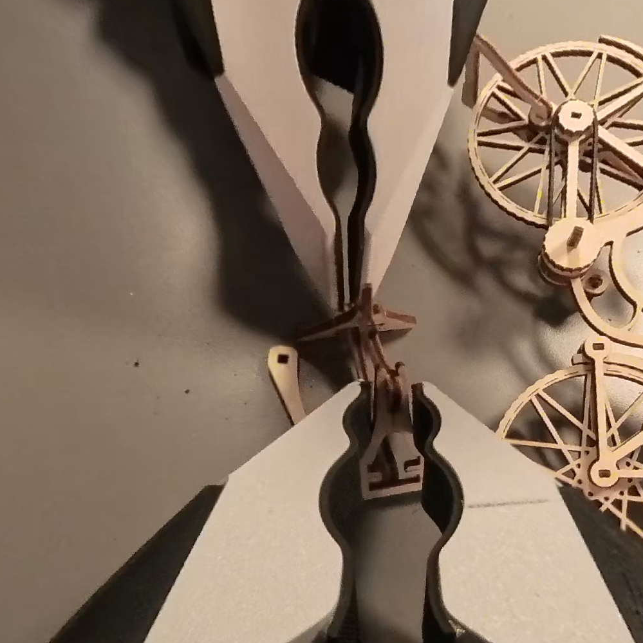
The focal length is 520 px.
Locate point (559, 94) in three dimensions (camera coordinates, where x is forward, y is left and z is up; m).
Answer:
(0.224, -0.099, 0.087)

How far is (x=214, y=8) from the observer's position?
14.4 cm

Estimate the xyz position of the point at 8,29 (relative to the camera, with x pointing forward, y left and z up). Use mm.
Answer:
(236, 109, 98)

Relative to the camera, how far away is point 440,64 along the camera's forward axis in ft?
0.491

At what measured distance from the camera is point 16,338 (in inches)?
6.66

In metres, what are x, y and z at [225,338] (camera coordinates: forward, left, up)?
(0.170, 0.028, -0.009)

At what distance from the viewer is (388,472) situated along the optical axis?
0.141 meters

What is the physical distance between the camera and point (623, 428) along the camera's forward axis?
5.80 inches

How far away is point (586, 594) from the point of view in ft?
0.206

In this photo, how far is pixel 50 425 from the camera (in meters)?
0.155

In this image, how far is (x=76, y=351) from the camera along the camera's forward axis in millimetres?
167

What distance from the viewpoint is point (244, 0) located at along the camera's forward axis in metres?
0.144
